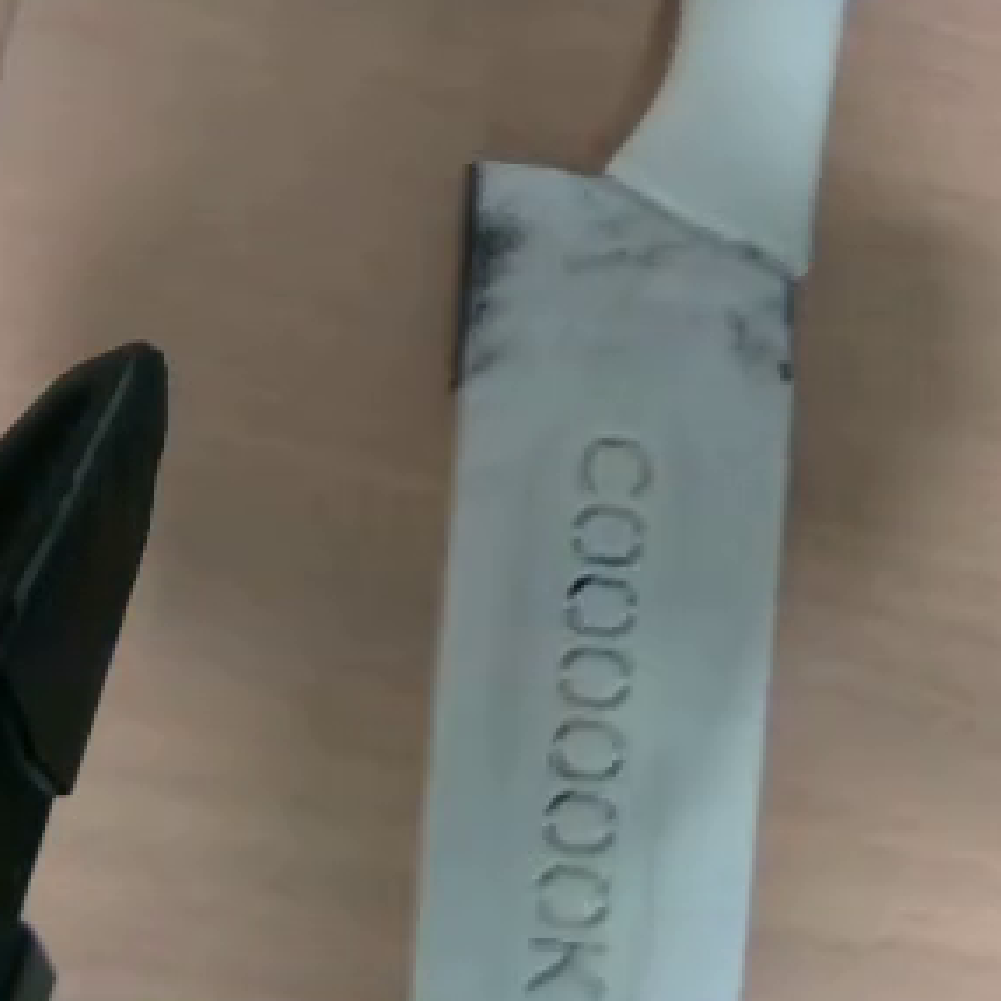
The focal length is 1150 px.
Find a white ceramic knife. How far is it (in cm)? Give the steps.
Location: (642, 260)
Endpoints: (458, 376), (788, 419)
Apparent size = √((788 - 458)² + (419 - 376)²) = 333 px
Actual size ≈ 4.5 cm
Depth = focal length × actual size / apparent size = 1150 × 4.5 / 333 = 15.5 cm
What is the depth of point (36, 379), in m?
0.16
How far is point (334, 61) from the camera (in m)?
0.17
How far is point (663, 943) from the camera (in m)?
0.14
